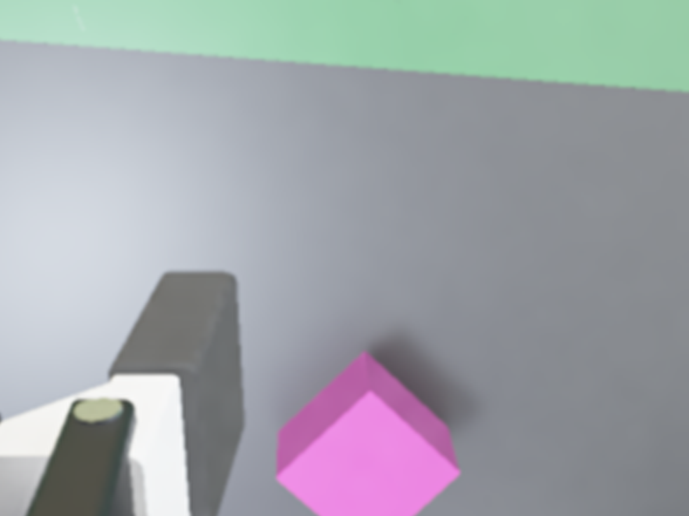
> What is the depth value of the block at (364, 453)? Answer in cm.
46.0cm
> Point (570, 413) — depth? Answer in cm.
50.2cm
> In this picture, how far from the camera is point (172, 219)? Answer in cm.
46.4cm
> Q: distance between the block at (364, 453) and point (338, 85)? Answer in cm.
14.7cm
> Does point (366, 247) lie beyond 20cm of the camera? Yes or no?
yes
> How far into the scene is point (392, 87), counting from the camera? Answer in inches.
17.7in
